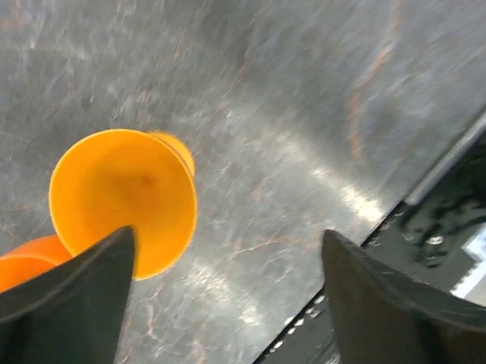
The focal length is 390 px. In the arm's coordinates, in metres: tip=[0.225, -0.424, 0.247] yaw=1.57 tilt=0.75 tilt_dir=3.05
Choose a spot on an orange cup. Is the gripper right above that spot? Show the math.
Orange cup: pixel (40, 254)
Going straight down, the gripper lands at: (213, 175)
Error right in the picture: about -0.103 m
Error up in the picture: about -0.026 m
Picture right, in the arm's axes = (cos(yaw), sin(yaw)) = (cos(1.57), sin(1.57)) = (0.001, 1.000)
Picture up, in the arm's axes = (-sin(yaw), cos(yaw)) = (-1.000, 0.001)
Move = error right * picture right + error up * picture up = -0.103 * (0.001, 1.000) + (-0.026) * (-1.000, 0.001) = (0.026, -0.103) m
New position = tip + move = (0.225, -0.424) + (0.026, -0.103) = (0.251, -0.527) m
Length of the move = sqrt(0.026^2 + (-0.103)^2) = 0.106 m
Lined up (within 0.02 m)? 0.106 >= 0.02, so no
